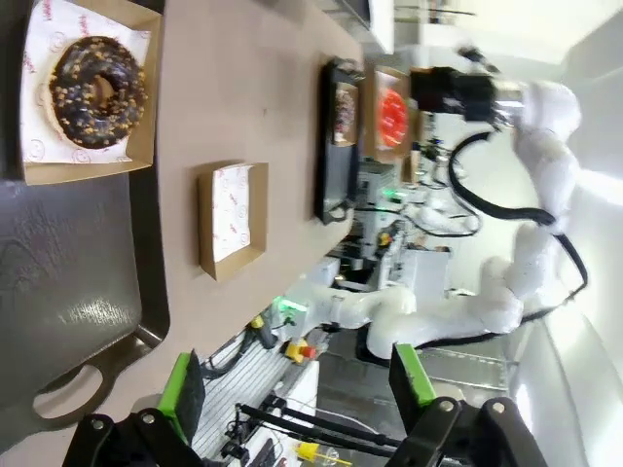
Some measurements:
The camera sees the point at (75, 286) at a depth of 27 centimetres.
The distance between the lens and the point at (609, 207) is 212 centimetres.
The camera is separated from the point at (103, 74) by 22 centimetres.
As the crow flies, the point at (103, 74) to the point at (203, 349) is 39 centimetres.
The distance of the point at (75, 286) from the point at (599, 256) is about 331 centimetres.
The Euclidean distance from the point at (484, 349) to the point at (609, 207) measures 267 centimetres.
